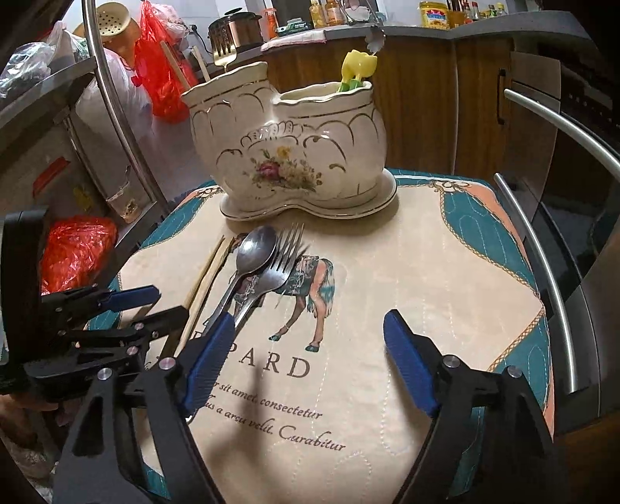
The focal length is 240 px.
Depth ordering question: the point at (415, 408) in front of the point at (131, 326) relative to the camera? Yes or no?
Yes.
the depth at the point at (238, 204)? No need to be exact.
227 mm.
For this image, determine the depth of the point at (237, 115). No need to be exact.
155 mm.
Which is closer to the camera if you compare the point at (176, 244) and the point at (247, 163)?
The point at (247, 163).
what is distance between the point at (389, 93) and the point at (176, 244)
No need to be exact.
949 mm.
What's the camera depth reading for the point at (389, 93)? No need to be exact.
763 mm.
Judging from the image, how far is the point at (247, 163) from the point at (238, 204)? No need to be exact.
56 mm.
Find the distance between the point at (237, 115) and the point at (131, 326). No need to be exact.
169 mm.
